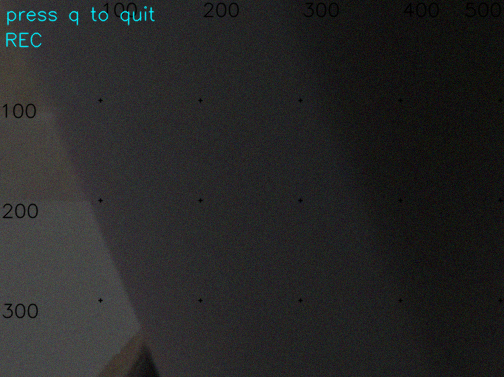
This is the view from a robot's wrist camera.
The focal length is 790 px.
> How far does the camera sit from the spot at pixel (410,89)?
Maybe 5 centimeters.
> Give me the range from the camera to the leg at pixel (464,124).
Roughly 5 centimeters from the viewpoint.
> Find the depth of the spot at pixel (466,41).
It's about 4 centimeters away.
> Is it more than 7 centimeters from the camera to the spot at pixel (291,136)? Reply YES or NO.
NO
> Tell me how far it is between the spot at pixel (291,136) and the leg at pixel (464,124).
Around 1 centimeter.
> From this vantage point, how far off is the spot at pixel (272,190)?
The spot at pixel (272,190) sits about 5 centimeters away.
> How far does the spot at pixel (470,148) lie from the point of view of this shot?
That's 5 centimeters.
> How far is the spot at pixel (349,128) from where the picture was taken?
5 centimeters from the camera.
